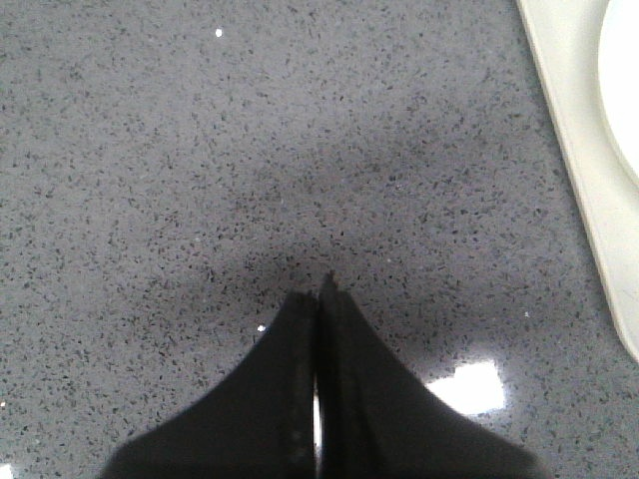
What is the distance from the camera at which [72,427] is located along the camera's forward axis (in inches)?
9.41

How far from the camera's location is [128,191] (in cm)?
25.8

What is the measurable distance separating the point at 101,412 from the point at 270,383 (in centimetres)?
20.1

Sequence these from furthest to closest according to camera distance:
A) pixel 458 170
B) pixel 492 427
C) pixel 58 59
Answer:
pixel 58 59 → pixel 458 170 → pixel 492 427

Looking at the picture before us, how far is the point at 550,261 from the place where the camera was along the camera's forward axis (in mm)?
234

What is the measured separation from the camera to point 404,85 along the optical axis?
256 mm

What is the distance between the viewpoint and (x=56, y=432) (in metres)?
0.24

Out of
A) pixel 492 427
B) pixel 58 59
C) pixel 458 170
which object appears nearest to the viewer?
pixel 492 427

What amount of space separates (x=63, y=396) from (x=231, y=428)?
0.22 m

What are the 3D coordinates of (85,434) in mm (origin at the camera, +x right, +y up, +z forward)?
(-113, -105, 238)

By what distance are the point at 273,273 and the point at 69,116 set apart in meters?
0.14

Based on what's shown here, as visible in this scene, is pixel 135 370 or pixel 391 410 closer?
pixel 391 410

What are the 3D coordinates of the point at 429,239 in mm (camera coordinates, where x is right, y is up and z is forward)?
(54, -11, 241)

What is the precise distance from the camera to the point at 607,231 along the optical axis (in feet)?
0.76

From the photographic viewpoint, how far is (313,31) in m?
0.27

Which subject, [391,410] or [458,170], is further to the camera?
[458,170]

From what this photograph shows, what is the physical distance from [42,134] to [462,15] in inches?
9.21

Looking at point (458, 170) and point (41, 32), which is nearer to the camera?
point (458, 170)

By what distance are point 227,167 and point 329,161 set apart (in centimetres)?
5.4

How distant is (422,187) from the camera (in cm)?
24.6

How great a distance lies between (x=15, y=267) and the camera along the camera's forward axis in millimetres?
256

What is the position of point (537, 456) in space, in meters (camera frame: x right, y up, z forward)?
(0.097, -0.107, 0.220)
